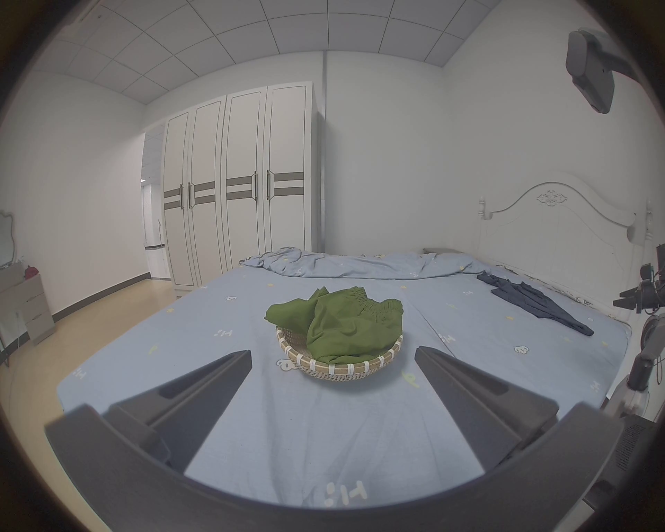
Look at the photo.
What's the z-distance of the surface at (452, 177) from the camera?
169.3 centimetres
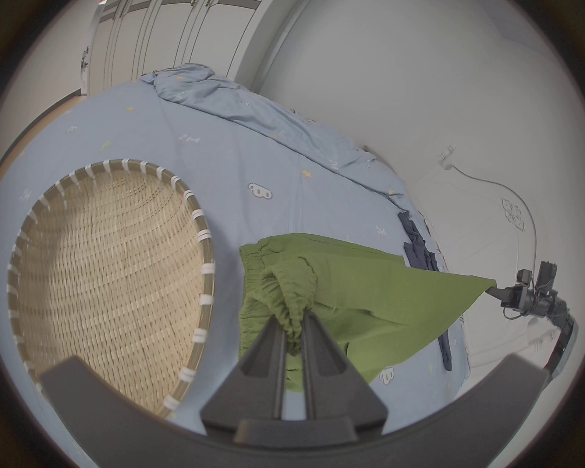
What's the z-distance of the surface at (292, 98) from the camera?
111.2 centimetres
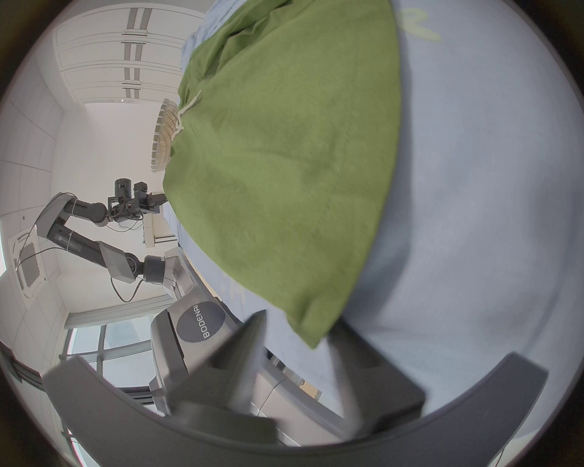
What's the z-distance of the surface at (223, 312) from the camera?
21.3 centimetres
